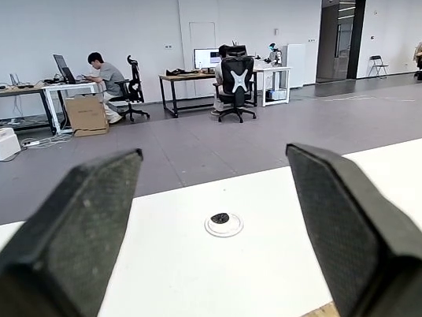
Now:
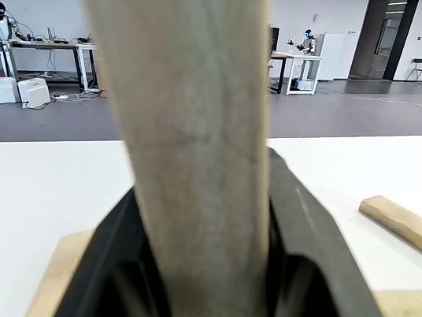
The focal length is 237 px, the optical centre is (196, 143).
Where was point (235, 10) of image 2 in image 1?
out of view
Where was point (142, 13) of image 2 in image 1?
out of view
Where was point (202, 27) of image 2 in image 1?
out of view
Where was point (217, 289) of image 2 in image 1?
out of view
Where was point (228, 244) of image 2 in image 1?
out of view
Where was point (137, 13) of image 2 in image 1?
out of view
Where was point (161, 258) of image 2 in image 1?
out of view
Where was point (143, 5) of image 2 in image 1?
out of view
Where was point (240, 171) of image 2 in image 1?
out of view
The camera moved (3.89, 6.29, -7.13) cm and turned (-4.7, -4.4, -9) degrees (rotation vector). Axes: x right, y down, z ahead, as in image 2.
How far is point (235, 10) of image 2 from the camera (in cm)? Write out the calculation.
Match in image 1: out of view, so can't triangulate
Depth by eye ≈ 4.1 cm
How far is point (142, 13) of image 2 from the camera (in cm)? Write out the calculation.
Match in image 1: out of view, so can't triangulate
Depth by eye ≈ 4.1 cm
